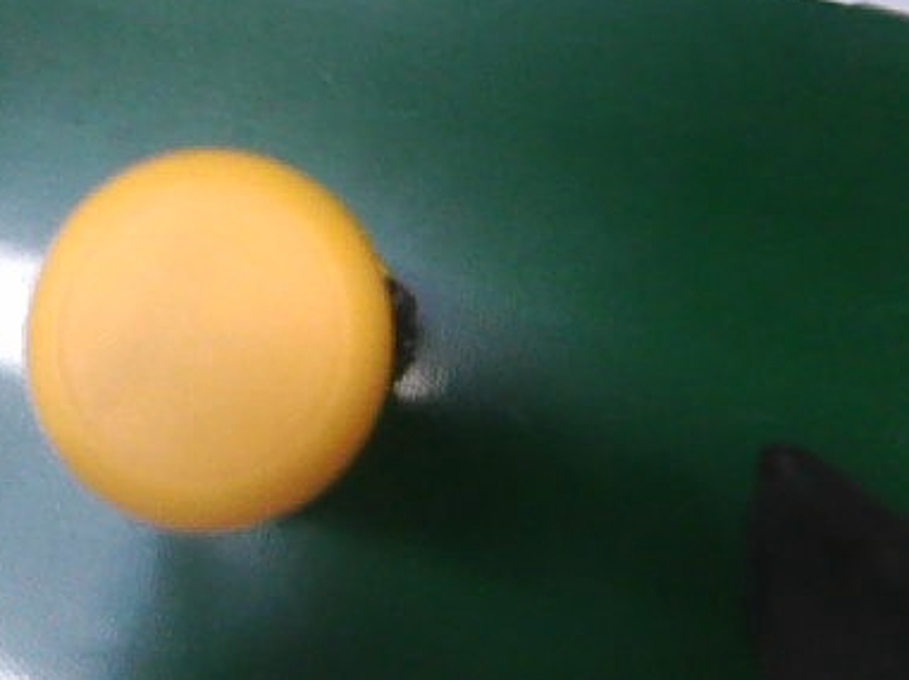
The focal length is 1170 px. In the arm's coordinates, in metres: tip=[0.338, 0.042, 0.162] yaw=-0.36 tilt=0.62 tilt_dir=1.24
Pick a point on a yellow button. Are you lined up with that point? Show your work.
Yellow button: pixel (208, 337)
Spot straight below the gripper: (397, 542)
Error right in the picture ≈ -0.016 m
Error up in the picture ≈ 0.020 m
Picture right, in the arm's axes = (cos(yaw), sin(yaw)) = (cos(-0.36), sin(-0.36)) = (0.936, -0.352)
Picture up, in the arm's axes = (-sin(yaw), cos(yaw)) = (0.352, 0.936)
Move = error right · picture right + error up · picture up = -0.016 · (0.936, -0.352) + 0.020 · (0.352, 0.936) = (-0.008, 0.024) m
New position = tip + move = (0.338, 0.042) + (-0.008, 0.024) = (0.330, 0.066) m
Length of the move = √((-0.008)² + 0.024²) = 0.025 m
Lined up (within 0.02 m)? 0.025 ≥ 0.02, so no
